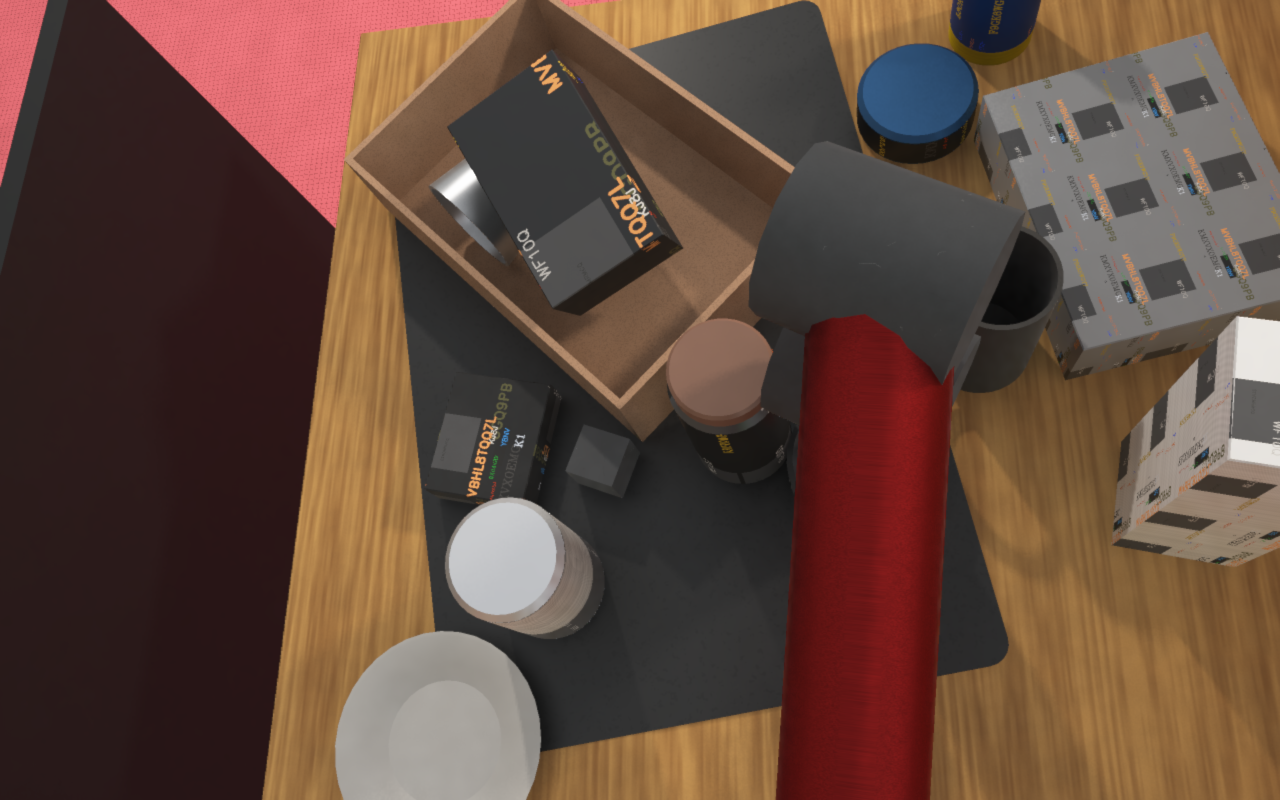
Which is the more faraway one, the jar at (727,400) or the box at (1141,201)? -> The box
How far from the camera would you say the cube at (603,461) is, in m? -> Approximately 0.666 m
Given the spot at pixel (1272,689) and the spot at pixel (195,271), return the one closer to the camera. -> The spot at pixel (1272,689)
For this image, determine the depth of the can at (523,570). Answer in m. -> Approximately 0.574 m
